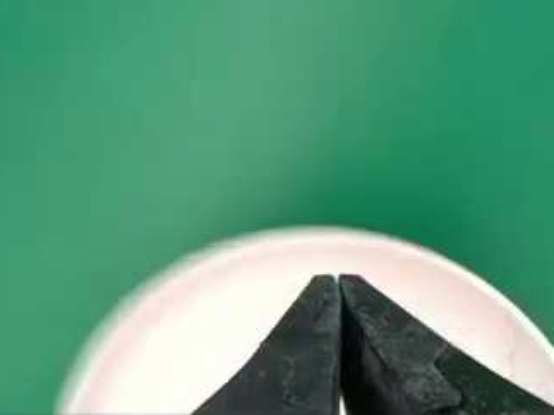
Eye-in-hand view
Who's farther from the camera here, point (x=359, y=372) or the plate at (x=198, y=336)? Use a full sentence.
Between the plate at (x=198, y=336) and point (x=359, y=372), the one that lies farther from the camera is the plate at (x=198, y=336).

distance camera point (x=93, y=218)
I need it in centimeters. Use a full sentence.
From the lens, point (x=93, y=218) is about 23.7cm away.

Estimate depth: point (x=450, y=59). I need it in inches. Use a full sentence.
From the viewpoint of this photo, point (x=450, y=59) is 8.8in away.

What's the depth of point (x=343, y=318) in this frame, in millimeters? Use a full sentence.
Looking through the camera, point (x=343, y=318) is about 84mm away.

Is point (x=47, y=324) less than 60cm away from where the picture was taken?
yep

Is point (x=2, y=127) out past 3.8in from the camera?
yep

